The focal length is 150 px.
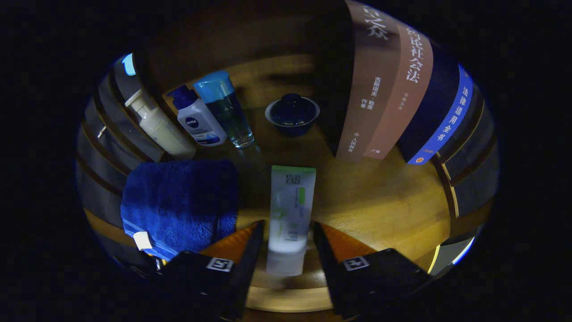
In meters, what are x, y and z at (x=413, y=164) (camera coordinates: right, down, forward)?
(0.192, -0.004, 0.167)

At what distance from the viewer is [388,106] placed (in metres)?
0.10

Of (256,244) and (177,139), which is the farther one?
(177,139)

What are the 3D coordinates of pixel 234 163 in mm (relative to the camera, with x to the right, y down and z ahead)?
(-82, -6, 207)

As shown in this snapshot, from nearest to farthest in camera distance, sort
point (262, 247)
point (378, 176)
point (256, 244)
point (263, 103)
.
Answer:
1. point (256, 244)
2. point (262, 247)
3. point (378, 176)
4. point (263, 103)

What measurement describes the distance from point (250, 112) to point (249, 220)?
0.22m

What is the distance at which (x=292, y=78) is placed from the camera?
211mm

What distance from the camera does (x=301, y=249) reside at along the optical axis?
12.1 centimetres

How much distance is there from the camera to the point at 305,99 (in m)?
0.18

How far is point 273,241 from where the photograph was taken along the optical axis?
0.12m

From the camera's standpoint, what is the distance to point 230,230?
0.14 metres

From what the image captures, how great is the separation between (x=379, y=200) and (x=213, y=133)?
10.15 inches

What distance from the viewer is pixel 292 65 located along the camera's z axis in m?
0.19

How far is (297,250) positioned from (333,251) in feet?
0.17

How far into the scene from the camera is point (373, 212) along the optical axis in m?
0.15

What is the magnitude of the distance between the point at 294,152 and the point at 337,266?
0.17 metres

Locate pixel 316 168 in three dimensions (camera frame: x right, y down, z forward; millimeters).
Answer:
(35, 2, 187)

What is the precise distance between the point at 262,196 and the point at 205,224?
82 millimetres

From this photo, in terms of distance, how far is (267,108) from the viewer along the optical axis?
0.19 metres

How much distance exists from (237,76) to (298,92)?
12.0 cm

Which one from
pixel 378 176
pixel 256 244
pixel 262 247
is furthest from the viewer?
pixel 378 176

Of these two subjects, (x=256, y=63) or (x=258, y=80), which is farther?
(x=258, y=80)
